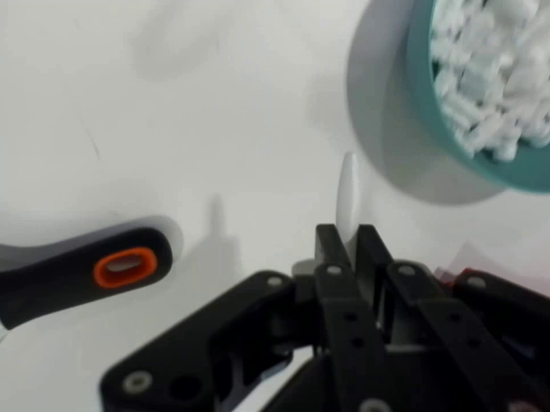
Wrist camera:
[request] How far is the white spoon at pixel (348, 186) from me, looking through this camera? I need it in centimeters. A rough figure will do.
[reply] 17 centimeters
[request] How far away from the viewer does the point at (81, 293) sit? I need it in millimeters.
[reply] 245 millimeters
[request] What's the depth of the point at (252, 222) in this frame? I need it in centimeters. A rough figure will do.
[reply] 29 centimeters
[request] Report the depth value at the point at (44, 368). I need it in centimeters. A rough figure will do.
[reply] 28 centimeters
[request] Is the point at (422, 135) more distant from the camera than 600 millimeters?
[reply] No
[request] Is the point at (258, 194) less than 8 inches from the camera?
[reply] No
